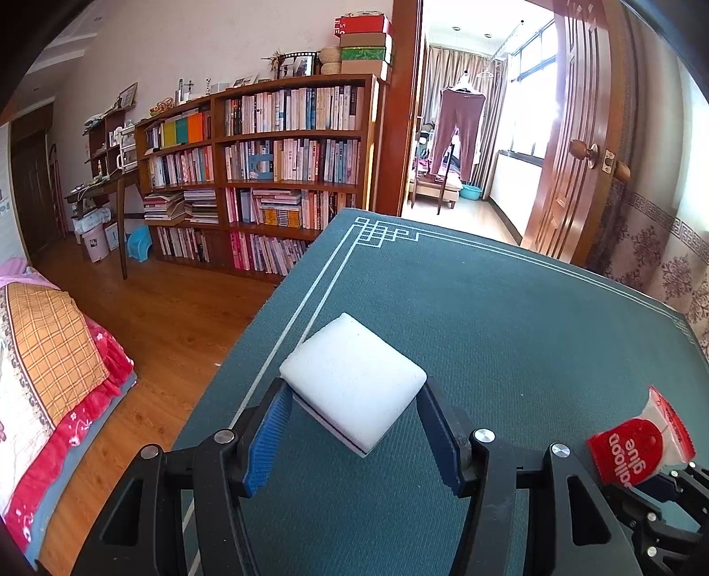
[request] Estimate depth: the spot at pixel (442, 188).
[A] 1.70 meters
[B] 2.74 meters
[C] 4.43 meters
[reply] [B] 2.74 meters
[request] Estimate depth: the spot at pixel (182, 109).
[A] 1.86 meters
[B] 1.00 meters
[C] 3.47 meters
[reply] [B] 1.00 meters
[request] Estimate depth: the spot at pixel (455, 207).
[A] 3.08 meters
[B] 5.57 meters
[C] 1.71 meters
[reply] [A] 3.08 meters
